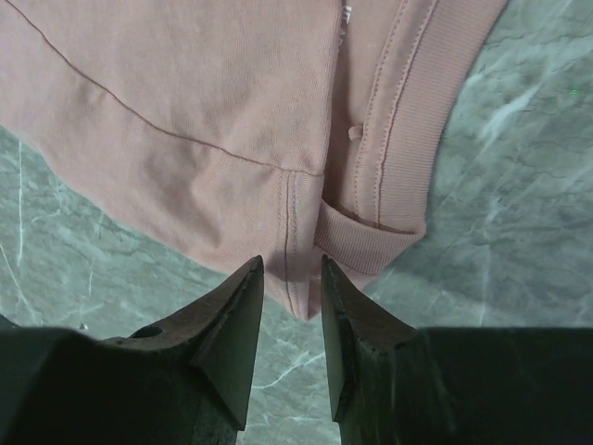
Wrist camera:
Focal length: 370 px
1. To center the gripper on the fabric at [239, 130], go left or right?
My answer: left.
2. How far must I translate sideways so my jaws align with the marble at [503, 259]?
Maybe 3 inches to the right.
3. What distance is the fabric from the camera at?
It's roughly 6 inches from the lens.
